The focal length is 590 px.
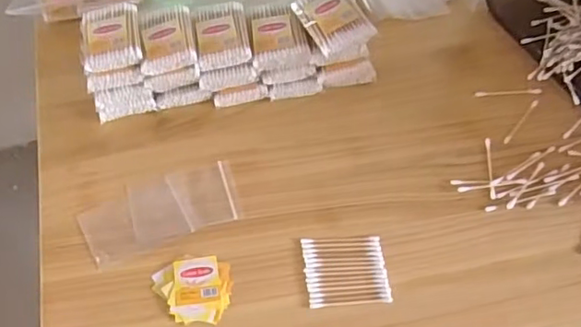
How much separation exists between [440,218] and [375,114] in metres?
0.13

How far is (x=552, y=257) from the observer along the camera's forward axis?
1.798 ft

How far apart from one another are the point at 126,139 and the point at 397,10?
345mm

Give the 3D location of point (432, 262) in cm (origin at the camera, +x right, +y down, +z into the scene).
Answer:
(12.9, 9.1, 53.5)

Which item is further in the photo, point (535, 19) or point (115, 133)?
point (535, 19)

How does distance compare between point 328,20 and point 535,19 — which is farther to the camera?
point 535,19

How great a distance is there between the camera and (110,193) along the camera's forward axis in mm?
558

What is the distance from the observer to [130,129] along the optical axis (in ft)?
1.97

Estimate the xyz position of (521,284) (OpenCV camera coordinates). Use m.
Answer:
(0.206, 0.109, 0.529)

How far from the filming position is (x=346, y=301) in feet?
1.67

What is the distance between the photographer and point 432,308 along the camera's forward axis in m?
0.51

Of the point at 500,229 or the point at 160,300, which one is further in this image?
the point at 500,229

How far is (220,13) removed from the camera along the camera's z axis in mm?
612

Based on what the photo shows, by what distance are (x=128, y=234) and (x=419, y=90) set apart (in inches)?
13.53

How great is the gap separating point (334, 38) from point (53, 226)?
32.3 centimetres

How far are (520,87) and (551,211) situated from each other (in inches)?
5.86

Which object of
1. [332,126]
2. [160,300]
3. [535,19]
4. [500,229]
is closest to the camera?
[160,300]

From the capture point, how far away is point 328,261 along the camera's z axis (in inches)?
20.84

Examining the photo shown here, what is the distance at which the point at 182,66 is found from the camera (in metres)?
0.58

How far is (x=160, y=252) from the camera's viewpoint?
1.739ft

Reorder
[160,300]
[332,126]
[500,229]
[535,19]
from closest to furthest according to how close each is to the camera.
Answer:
1. [160,300]
2. [500,229]
3. [332,126]
4. [535,19]

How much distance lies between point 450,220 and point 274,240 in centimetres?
16.9

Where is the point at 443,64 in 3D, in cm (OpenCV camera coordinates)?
(16.8, -10.8, 67.2)
